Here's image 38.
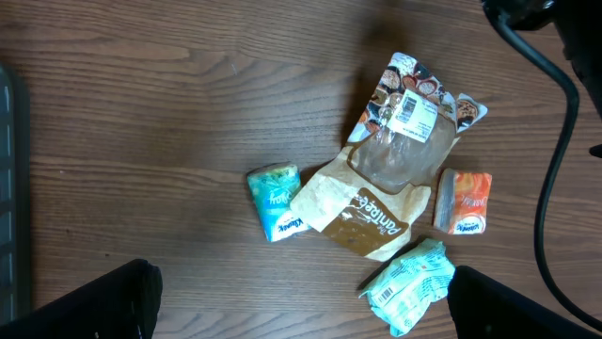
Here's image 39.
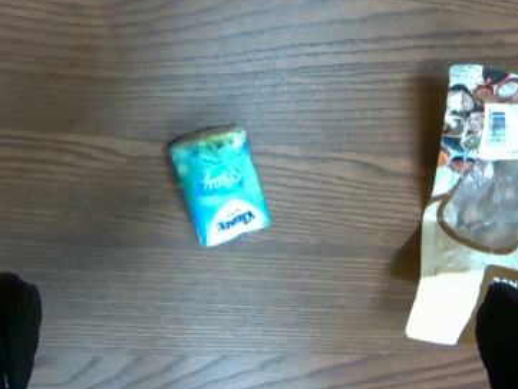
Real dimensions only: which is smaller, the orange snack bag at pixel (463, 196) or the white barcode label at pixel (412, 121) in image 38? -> the white barcode label
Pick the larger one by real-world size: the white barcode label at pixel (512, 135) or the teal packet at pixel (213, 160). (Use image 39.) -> the teal packet
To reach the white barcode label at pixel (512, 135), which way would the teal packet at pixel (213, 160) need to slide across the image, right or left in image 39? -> right
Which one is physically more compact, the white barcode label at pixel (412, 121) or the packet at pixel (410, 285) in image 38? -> the white barcode label
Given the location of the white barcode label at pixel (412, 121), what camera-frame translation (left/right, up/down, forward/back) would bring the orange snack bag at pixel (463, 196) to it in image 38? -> 3.1 inches left, 3.1 inches up, 2.2 inches back
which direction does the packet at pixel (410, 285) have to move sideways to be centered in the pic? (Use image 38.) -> left
